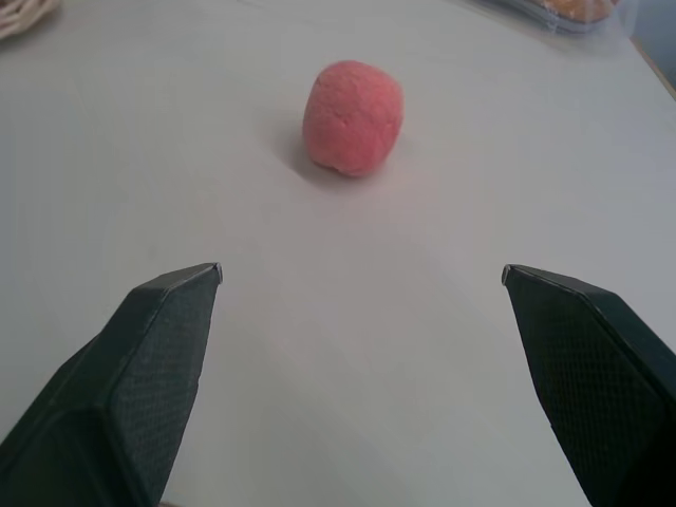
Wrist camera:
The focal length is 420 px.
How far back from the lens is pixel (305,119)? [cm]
24.6cm
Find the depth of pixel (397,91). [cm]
24.6cm
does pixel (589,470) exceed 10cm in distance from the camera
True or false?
false
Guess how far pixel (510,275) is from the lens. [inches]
4.0in
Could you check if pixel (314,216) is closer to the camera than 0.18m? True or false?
false
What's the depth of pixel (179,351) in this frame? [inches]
3.0in
